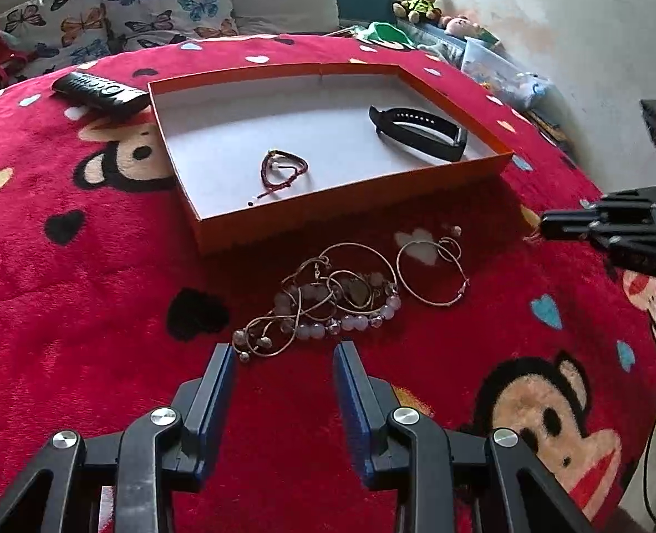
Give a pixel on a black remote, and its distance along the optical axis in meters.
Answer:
(101, 90), 0.252 meters

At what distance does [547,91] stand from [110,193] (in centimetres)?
191.6

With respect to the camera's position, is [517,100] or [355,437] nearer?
[355,437]

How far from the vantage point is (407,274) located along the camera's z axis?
20.7 centimetres

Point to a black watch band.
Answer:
[417,131]

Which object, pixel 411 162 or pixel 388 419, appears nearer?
pixel 388 419

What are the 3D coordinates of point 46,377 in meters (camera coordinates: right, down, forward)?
(-0.138, 0.057, 0.120)

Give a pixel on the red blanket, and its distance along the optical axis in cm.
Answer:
(35, 320), 13.5 cm

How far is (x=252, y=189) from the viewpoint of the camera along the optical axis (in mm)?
220

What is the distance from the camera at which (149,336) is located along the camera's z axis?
15.1cm

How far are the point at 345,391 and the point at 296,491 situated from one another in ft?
0.218

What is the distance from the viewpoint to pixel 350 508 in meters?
0.121

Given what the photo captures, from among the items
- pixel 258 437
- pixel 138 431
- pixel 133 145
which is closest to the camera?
pixel 138 431

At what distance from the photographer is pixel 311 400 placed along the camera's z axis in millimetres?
149

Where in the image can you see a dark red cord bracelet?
(284, 168)

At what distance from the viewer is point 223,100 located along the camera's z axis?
0.942ft

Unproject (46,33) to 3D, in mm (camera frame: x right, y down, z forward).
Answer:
(-1162, -1022, 813)

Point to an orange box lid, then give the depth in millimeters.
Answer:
(340, 202), 206 millimeters

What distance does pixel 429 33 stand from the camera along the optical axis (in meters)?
1.587

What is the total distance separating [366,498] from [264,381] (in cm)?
7.3

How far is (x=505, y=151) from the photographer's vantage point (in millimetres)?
299

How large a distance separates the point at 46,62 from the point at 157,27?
1.741 ft
